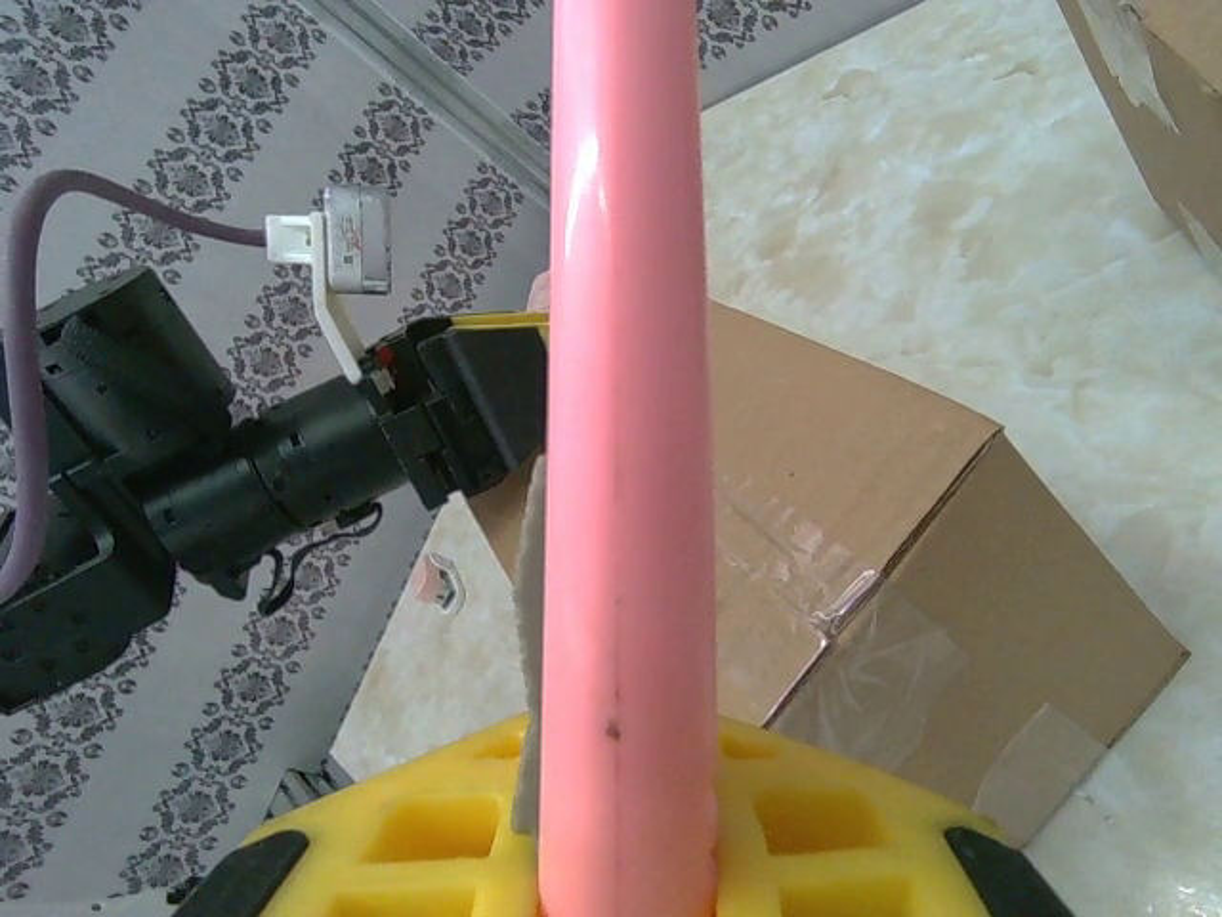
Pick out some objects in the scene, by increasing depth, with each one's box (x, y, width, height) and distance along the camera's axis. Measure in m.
brown cardboard box: [710, 306, 476, 536]; 0.181 m
brown cardboard box: [1058, 0, 164, 275]; 0.203 m

